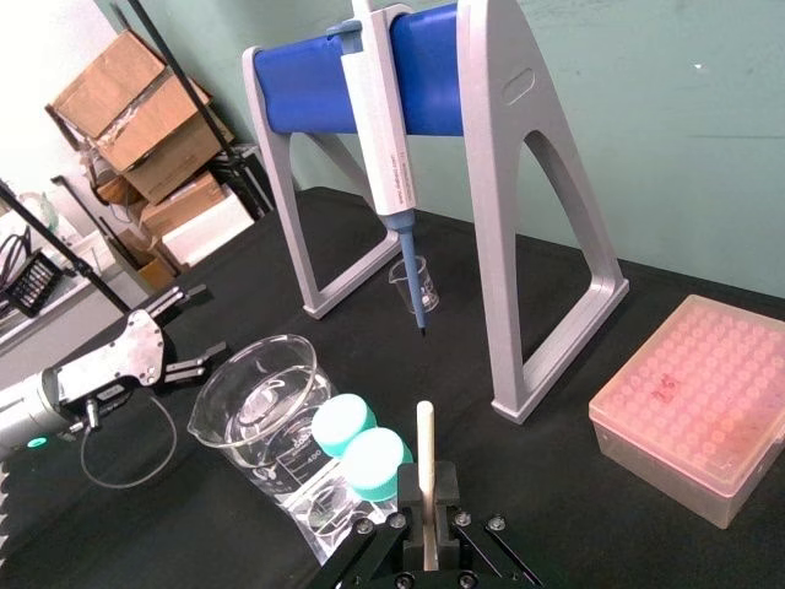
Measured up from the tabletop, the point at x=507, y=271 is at 126 mm.
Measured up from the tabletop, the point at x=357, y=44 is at 267 mm.
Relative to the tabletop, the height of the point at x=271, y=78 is 249 mm.
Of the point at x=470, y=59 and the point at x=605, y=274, the point at x=470, y=59 is higher.
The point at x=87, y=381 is 115 mm above the tabletop.
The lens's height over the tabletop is 313 mm.
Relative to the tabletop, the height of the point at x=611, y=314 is 0 mm.
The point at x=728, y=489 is 47 mm above the tabletop.
